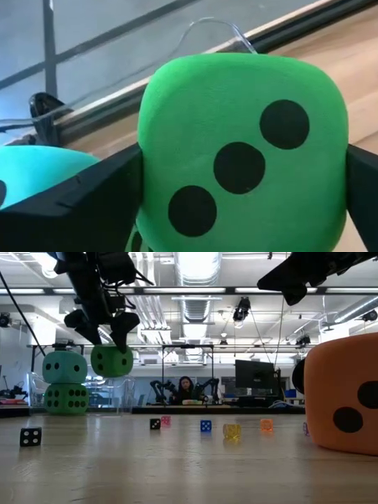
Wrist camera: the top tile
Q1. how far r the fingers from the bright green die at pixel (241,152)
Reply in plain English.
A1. Straight-line range from the fingertips to the bright green die at pixel (241,152): 1.8 centimeters.

